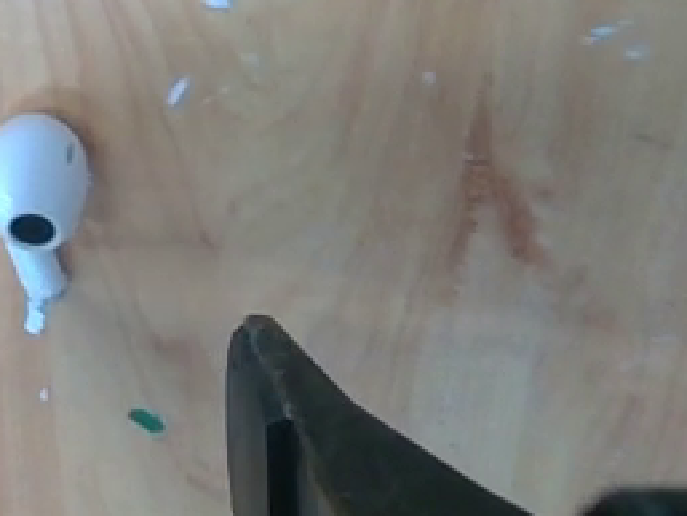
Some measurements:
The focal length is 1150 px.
Where along the depth axis is pixel (509, 263), counting from the camera, in inches? Tell me briefly.
=> 6.4 inches, roughly.
Pixel (562, 233) — depth, in inches? Tell me briefly.
=> 6.2 inches.
How far off is pixel (399, 415) from pixel (17, 60), in inches? Answer in a sentence.
=> It's about 3.1 inches.
Is pixel (215, 407) farther from the camera than pixel (525, 62), or is it the other way around? Answer in a sentence.
=> Pixel (215, 407) is further.
I want to know how far pixel (332, 60) is from the camera. Report lengths in inches. Tell me briefly.
=> 5.8 inches or so.
